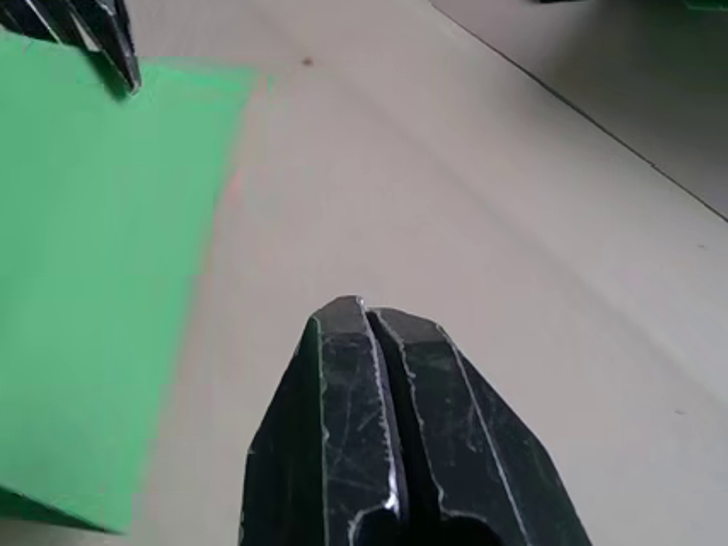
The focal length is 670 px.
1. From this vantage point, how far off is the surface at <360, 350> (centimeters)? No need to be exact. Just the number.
8
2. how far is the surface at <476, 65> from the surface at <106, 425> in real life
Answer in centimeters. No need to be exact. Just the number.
17
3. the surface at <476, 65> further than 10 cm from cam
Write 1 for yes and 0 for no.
1
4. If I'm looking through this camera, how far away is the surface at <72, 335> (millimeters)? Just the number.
145
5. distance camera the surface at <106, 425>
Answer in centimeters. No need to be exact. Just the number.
14
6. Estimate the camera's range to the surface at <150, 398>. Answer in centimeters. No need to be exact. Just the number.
15
